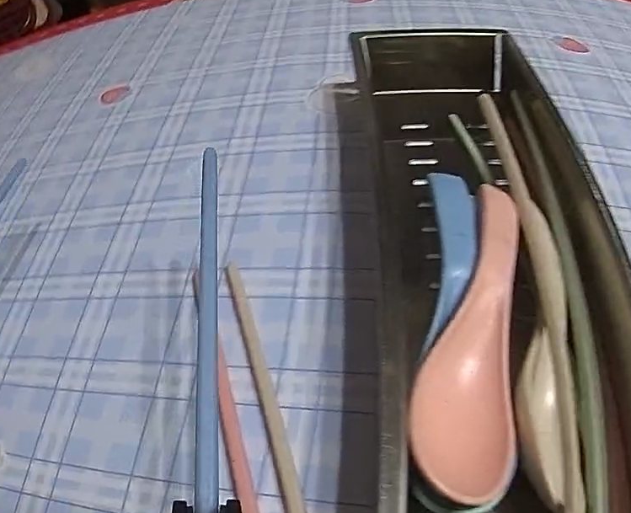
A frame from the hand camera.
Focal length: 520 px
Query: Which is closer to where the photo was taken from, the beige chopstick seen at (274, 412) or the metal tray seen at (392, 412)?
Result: metal tray
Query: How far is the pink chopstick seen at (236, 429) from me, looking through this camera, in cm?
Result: 18.1
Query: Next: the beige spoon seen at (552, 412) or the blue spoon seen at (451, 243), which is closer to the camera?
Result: beige spoon
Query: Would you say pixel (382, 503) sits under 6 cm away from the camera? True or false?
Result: false
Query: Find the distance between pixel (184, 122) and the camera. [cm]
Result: 32.4
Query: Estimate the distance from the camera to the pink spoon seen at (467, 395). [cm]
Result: 15.2
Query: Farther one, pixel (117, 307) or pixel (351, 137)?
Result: pixel (351, 137)
